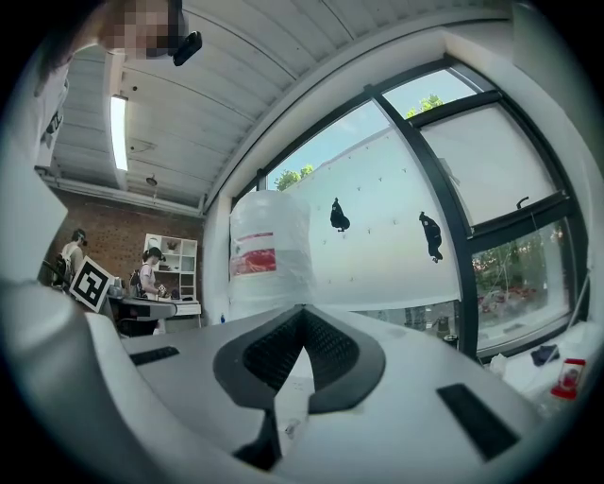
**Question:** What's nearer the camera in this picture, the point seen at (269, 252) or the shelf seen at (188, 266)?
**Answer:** point seen at (269, 252)

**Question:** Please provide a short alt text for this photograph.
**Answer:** A fisheye view from a gripper shows a workspace with large windows and people in the background.

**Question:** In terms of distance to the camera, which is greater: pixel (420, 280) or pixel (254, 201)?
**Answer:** pixel (420, 280)

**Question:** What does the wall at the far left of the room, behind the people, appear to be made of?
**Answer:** Brick

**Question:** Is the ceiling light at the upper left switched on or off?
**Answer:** Switched on

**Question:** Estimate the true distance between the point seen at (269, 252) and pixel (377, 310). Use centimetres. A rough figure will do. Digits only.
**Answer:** 85

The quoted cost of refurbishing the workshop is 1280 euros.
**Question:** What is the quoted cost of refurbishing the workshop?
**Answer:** 1280 euros

